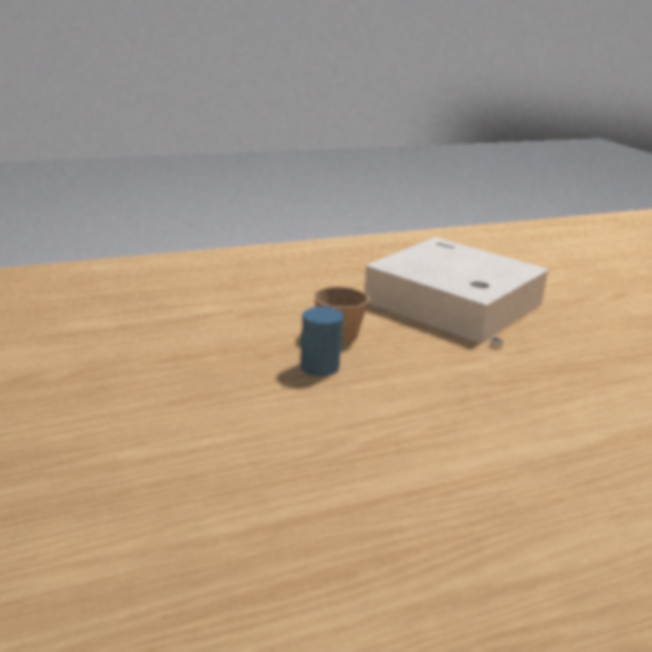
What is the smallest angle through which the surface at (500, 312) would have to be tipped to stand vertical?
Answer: around 0 deg
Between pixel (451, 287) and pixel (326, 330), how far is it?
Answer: around 18.2 centimetres
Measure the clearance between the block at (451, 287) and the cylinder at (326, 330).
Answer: around 13.6 centimetres
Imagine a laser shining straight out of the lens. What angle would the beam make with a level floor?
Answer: around 25 deg
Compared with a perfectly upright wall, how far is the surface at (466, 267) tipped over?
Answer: around 90 deg
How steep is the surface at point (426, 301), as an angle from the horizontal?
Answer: around 90 deg
